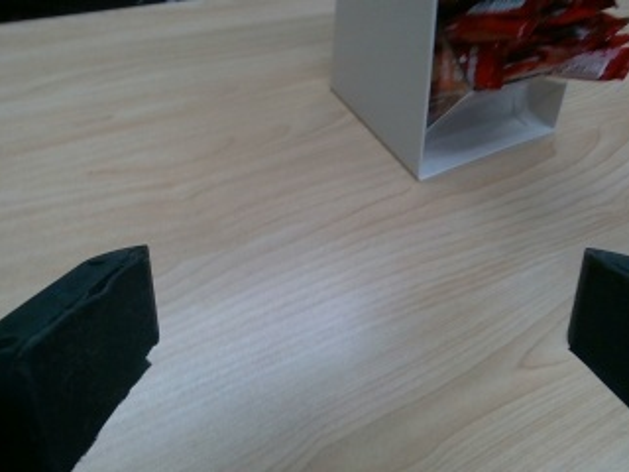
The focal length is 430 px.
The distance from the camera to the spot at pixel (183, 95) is 34.4 centimeters.
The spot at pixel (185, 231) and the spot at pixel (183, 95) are 14.3 centimeters apart.
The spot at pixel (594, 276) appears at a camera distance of 7.9 centimeters.
